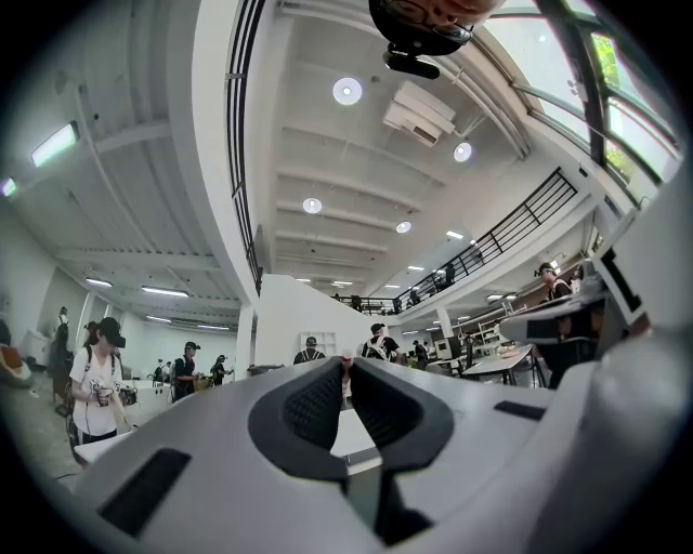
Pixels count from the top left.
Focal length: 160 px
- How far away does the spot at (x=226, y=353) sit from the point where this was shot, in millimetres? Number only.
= 5147
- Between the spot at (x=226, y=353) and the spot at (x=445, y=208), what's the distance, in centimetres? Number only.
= 1050.5
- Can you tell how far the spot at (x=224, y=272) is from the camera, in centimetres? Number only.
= 224.4
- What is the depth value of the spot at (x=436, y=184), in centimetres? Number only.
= 567.1
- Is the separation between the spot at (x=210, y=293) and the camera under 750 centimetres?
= Yes
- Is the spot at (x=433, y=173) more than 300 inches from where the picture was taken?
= No
